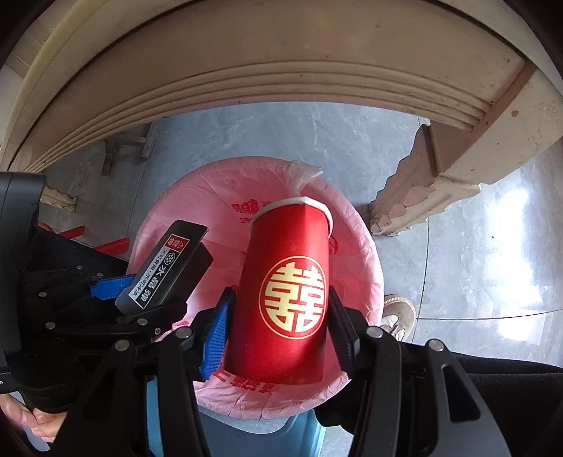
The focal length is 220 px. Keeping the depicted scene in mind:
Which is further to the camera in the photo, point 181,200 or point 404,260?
point 404,260

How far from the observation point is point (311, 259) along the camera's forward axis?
96 mm

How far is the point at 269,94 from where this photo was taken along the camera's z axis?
0.103m

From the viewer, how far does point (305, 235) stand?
0.100 meters

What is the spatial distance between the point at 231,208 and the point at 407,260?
1.208 ft

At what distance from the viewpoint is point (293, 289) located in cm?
8.8

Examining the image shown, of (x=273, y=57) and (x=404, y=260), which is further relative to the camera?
(x=404, y=260)

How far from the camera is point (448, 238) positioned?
387mm

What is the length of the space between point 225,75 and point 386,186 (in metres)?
0.300

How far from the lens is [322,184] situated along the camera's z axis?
17.7 cm

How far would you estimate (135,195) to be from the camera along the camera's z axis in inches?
21.99

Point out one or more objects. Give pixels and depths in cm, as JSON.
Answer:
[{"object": "shoe", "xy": [399, 312], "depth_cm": 32.6}, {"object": "black box", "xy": [165, 264], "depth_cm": 15.4}, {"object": "red paper cup", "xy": [281, 295], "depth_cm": 8.7}, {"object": "carved leg", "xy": [415, 196], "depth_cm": 20.9}]

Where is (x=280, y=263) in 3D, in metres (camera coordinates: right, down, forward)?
(0.001, 0.012, 0.093)

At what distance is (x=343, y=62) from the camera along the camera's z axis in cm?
7.2

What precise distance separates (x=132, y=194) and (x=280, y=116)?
508mm

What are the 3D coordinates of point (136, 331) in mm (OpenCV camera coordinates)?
(-81, 54, 95)

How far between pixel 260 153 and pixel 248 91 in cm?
42.2

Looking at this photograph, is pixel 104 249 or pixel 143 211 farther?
pixel 143 211
